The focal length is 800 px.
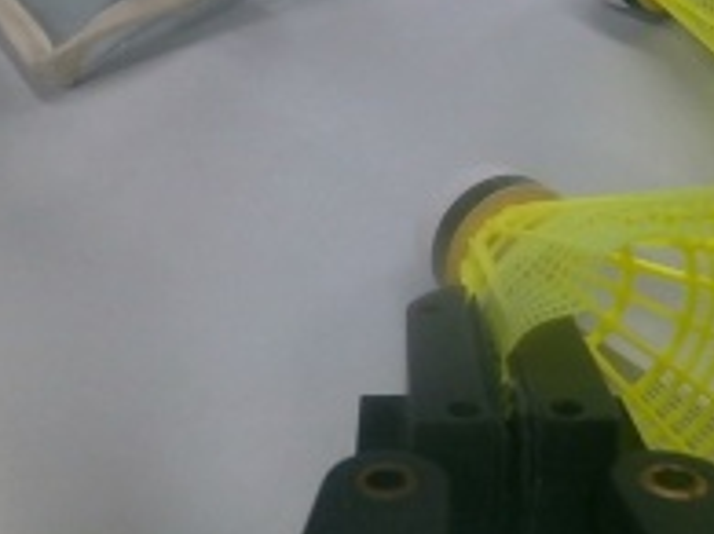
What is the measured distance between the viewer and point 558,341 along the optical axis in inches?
3.74

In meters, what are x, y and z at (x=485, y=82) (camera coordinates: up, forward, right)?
(0.046, 0.198, 0.032)

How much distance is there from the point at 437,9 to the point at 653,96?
6.9cm

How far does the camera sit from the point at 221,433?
145mm

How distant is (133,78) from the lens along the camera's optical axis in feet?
0.74

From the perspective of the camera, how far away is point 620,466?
72 mm

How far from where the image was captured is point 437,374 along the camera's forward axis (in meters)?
0.09

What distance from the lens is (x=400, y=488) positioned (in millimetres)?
72

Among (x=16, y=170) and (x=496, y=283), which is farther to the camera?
(x=16, y=170)

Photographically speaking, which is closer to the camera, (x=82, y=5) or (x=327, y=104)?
(x=327, y=104)

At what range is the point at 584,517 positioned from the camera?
0.08 metres

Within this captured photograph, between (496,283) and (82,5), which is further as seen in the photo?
(82,5)

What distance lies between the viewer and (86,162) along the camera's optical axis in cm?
20.5

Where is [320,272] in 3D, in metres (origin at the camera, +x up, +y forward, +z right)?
(-0.001, 0.166, -0.007)

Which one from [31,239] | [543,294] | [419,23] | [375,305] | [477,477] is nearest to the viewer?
[477,477]

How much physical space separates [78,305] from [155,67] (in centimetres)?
8.4

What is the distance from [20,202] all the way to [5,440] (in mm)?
69

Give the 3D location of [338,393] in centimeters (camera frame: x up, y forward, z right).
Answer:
(-2.3, 14.5, -0.3)

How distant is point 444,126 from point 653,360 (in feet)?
0.26

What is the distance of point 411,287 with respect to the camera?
15.9 cm

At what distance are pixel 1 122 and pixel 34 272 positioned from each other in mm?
63

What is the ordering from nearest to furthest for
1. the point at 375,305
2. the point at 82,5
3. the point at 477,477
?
the point at 477,477 < the point at 375,305 < the point at 82,5

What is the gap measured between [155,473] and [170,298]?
0.133 ft
